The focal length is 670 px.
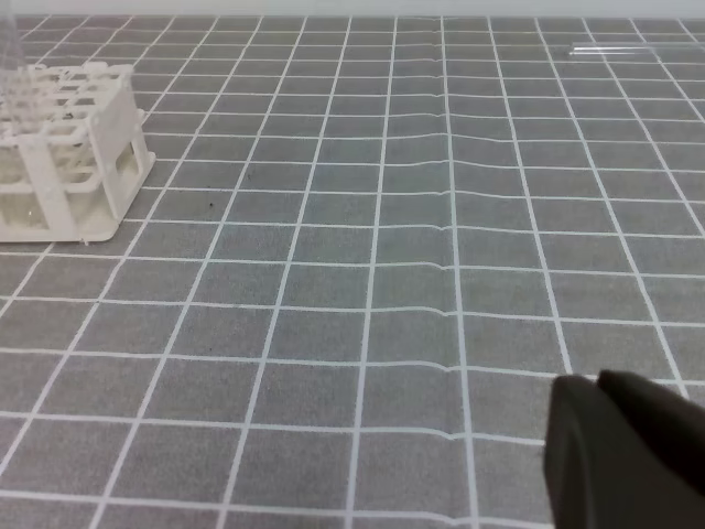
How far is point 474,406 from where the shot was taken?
11.45 inches

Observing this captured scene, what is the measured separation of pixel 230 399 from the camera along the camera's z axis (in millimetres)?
298

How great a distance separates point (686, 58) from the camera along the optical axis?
599 millimetres

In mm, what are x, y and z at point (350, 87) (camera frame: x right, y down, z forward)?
(8, -165, 568)

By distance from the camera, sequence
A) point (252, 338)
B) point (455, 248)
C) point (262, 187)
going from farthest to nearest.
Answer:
point (262, 187), point (455, 248), point (252, 338)

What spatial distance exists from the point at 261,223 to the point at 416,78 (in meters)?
0.246

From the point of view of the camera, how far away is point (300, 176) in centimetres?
45.2

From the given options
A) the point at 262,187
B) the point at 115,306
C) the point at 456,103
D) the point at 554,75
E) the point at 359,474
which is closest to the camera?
the point at 359,474

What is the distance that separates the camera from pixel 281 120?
0.520 meters

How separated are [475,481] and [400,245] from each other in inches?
6.31

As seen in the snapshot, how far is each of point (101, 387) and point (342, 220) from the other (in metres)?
0.172

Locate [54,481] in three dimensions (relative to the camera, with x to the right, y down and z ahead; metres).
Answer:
(-0.113, 0.079, 0.268)

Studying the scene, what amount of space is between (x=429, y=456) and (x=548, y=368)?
7.6 centimetres

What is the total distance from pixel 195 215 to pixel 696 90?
0.413 meters

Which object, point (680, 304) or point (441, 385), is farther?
point (680, 304)

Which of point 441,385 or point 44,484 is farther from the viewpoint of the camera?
point 441,385

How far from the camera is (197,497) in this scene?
26.0cm

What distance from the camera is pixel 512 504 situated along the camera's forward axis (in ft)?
0.832

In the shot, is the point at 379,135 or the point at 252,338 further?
the point at 379,135

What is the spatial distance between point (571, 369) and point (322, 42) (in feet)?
1.505

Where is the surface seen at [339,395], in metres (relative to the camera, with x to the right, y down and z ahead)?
(-0.001, 0.050, 0.298)

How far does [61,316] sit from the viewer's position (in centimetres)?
34.5

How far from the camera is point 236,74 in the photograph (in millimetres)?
595
